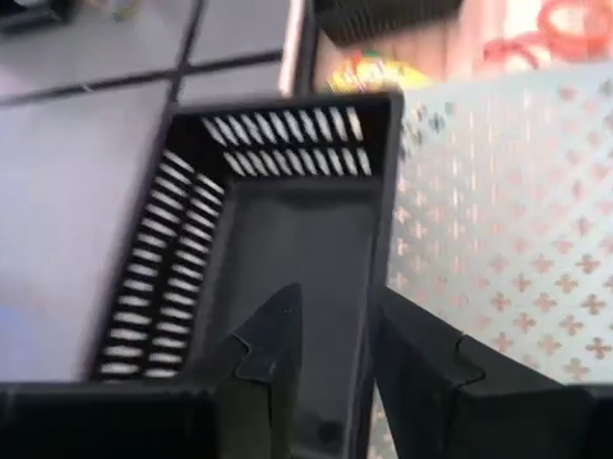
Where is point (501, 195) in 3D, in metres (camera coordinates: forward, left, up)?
(0.182, -0.085, 0.015)

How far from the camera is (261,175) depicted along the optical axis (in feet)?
0.733

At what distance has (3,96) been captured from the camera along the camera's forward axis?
2.345 meters

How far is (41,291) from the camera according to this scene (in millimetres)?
1661

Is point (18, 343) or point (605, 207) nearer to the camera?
point (605, 207)

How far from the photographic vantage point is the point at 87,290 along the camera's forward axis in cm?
157.5

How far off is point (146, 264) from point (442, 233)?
0.436 ft

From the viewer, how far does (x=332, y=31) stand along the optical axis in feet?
1.465

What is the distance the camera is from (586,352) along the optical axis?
5.92 inches

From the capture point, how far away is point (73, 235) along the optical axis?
1.713 meters

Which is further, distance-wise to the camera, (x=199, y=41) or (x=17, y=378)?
(x=199, y=41)

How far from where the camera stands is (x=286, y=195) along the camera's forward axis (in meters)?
0.219

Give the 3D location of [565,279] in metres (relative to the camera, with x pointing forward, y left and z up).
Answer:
(0.161, -0.100, -0.020)

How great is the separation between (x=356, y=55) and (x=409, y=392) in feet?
1.389

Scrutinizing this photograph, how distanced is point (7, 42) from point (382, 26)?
10.041 feet

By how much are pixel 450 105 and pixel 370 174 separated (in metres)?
0.053

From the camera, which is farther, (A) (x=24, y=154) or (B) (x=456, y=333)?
(A) (x=24, y=154)

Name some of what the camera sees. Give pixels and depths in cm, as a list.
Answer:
- black tray [268,191]: 22.3 cm
- pale green box [551,218]: 17.1 cm
